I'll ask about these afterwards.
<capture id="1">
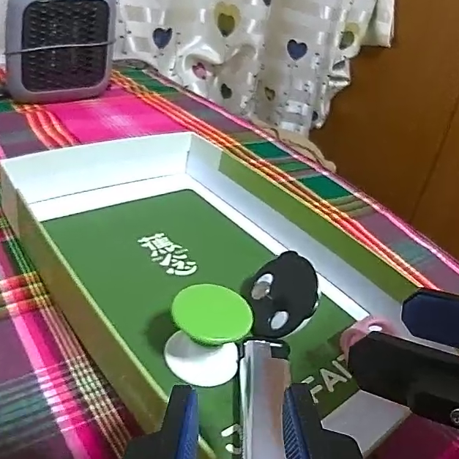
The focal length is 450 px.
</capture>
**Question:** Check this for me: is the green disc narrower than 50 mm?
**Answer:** Yes

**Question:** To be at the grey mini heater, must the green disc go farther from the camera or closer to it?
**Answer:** Farther

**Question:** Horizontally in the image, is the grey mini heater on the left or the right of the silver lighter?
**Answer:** Left

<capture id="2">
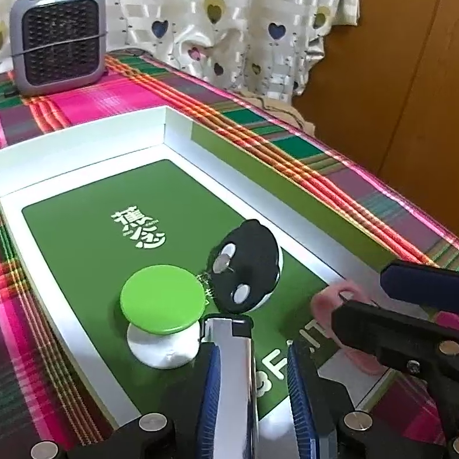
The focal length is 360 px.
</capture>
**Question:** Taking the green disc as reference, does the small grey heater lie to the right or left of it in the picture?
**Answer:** Left

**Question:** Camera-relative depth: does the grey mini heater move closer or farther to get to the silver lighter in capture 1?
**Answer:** Closer

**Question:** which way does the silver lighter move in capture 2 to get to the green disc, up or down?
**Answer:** Up

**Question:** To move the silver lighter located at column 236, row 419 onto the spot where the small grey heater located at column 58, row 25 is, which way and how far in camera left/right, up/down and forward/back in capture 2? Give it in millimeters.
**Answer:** 211 mm to the left; 325 mm up; 172 mm forward

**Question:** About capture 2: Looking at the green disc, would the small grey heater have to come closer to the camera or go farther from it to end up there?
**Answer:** Closer

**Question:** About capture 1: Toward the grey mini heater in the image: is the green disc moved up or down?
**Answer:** Up

